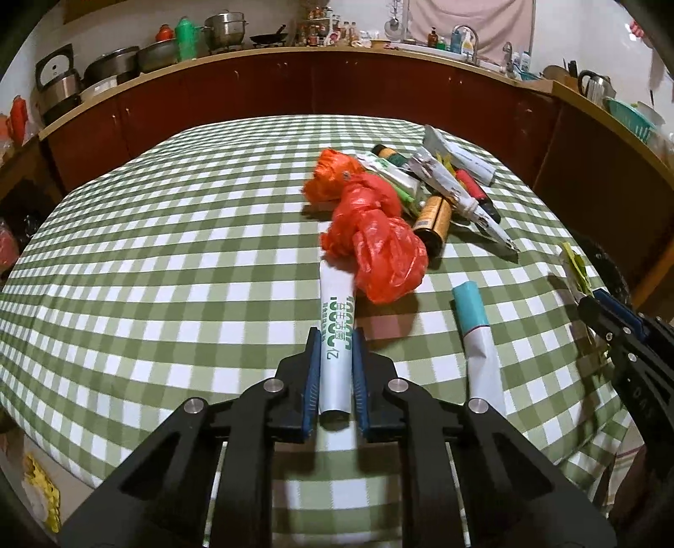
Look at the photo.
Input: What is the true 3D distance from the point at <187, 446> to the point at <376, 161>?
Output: roughly 22.8 centimetres
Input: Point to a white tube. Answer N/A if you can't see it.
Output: <335, 337>
